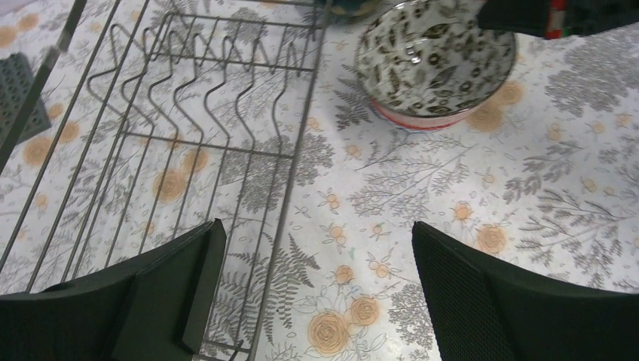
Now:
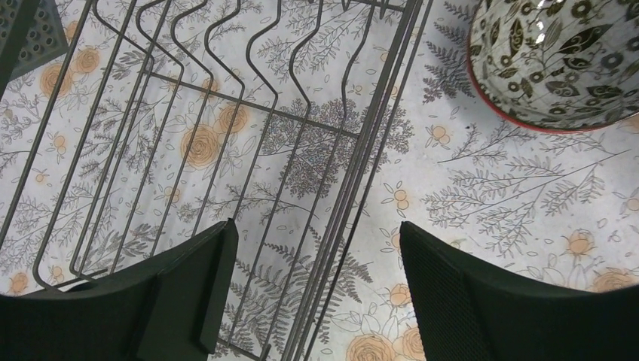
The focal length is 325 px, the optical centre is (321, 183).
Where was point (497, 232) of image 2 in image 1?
[406, 213]
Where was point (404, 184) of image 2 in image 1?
[333, 189]
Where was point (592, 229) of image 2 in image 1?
[468, 199]
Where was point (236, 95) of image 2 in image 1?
[197, 142]
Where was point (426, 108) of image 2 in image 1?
[341, 134]
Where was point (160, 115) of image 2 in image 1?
[134, 166]
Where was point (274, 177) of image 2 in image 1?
[233, 200]
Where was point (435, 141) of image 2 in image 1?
[351, 155]
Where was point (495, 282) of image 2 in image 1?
on the gripper
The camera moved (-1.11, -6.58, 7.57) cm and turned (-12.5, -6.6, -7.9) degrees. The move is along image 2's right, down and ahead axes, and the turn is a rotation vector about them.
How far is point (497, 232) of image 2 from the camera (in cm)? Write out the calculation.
Same point in image 1: (406, 213)
Lens distortion: small
Corrected for the turn = (406, 213) rotated by (12.5, 6.6, 7.9) degrees = (447, 156)
Parallax in y = 156 - 232 = -76 px
Pixels from centre = 156 - 183 = -27 px
Depth = (focal length * move down - pixels from centre * move ahead) / parallax = (325 * (-6.58) - (-27) * 7.57) / (-76) = (-2138.5 - (-204.39)) / (-76) = -1934.11 / (-76) = 25.4 cm
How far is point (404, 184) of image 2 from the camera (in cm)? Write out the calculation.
Same point in image 1: (333, 189)
Lens distortion: small
Corrected for the turn = (333, 189) rotated by (12.5, 6.6, 7.9) degrees = (375, 121)
Parallax in y = 121 - 184 = -63 px
Pixels from centre = 121 - 183 = -62 px
Depth = (focal length * move down - pixels from centre * move ahead) / parallax = (325 * (-6.58) - (-62) * 7.57) / (-63) = (-2138.5 - (-469.34)) / (-63) = -1669.16 / (-63) = 26.5 cm
